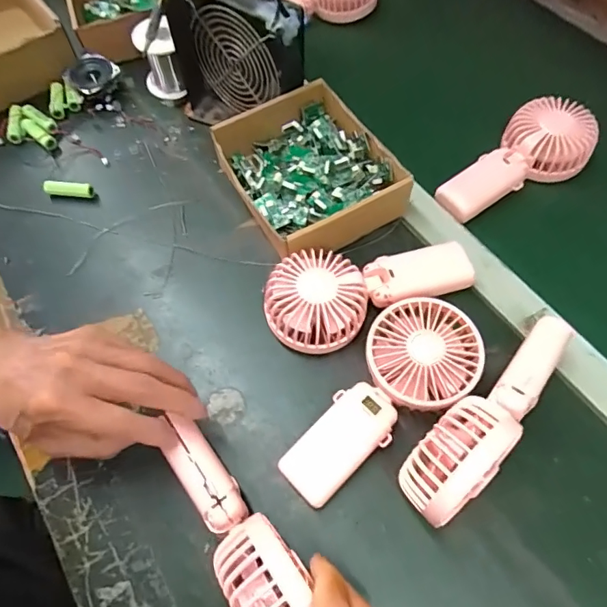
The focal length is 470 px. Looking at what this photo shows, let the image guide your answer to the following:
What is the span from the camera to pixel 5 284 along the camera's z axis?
461 millimetres

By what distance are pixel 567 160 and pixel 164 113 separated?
1.463ft

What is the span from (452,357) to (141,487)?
262 millimetres

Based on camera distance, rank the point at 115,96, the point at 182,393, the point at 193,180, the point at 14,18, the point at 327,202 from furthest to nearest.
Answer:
the point at 14,18, the point at 115,96, the point at 193,180, the point at 327,202, the point at 182,393

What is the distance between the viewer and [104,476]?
37.1cm

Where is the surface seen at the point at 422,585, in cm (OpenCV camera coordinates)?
(8.6, 20.4, 34.1)

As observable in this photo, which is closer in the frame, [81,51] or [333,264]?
[333,264]

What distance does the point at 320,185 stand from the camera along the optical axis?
1.535 ft

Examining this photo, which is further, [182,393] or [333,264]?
[333,264]

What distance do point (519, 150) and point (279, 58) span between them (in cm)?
26.6

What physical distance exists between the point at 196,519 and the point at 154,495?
3.8 cm

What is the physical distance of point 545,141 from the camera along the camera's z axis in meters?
0.472

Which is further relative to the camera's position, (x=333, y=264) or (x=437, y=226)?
(x=437, y=226)

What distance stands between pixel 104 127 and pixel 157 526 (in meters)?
0.445

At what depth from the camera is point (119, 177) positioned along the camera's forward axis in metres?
0.517

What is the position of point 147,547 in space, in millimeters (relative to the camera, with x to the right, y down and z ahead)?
(-115, 181, 348)

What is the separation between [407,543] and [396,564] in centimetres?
1.7

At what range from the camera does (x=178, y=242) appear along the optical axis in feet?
1.551

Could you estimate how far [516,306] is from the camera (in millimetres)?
429

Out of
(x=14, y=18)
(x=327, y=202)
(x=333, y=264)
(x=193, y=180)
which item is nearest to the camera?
(x=333, y=264)

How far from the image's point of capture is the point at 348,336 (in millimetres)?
401

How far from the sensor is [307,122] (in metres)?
0.514

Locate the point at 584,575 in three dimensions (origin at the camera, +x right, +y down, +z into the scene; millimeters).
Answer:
(200, 193, 335)
